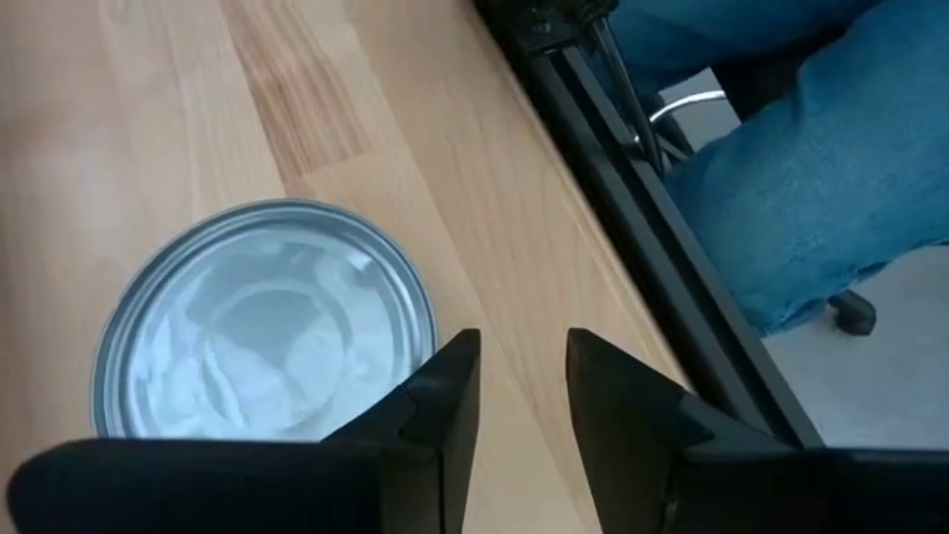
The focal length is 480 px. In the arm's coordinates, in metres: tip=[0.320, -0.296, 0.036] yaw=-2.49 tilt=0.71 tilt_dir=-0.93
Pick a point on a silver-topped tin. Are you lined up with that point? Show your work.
Silver-topped tin: pixel (269, 333)
Spot straight below the gripper: (509, 383)
Offset right in the image: about -0.074 m
Offset up in the image: about 0.014 m
Image right, in the arm's axes = (cos(yaw), sin(yaw)) = (cos(-2.49), sin(-2.49)) = (-0.795, -0.606)
Image up, in the arm's axes = (-sin(yaw), cos(yaw)) = (0.606, -0.795)
Move = offset right * image right + offset up * image up = -0.074 * (-0.795, -0.606) + 0.014 * (0.606, -0.795) = (0.067, 0.034) m
Goal = tip + move = (0.320, -0.296) + (0.067, 0.034) = (0.387, -0.262) m
Length of the move = sqrt(0.067^2 + 0.034^2) = 0.075 m
Lined up (within 0.02 m)? 0.075 >= 0.02, so no
